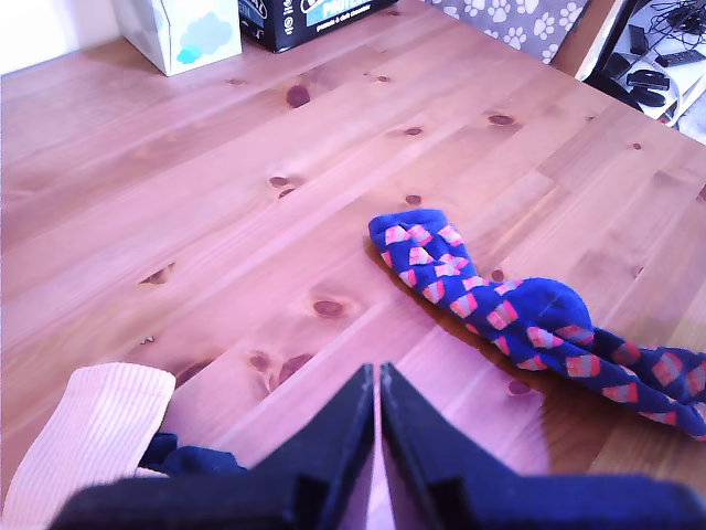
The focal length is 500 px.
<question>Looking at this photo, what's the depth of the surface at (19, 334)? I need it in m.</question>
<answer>around 0.352 meters</answer>
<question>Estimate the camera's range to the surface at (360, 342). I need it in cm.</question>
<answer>around 37.4 centimeters</answer>
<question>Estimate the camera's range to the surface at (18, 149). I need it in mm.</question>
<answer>around 464 millimeters</answer>
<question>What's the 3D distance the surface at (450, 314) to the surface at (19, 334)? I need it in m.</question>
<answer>around 0.315 meters</answer>
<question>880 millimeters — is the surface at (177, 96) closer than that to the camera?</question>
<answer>yep</answer>
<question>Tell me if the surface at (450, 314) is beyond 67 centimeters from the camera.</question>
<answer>nope</answer>
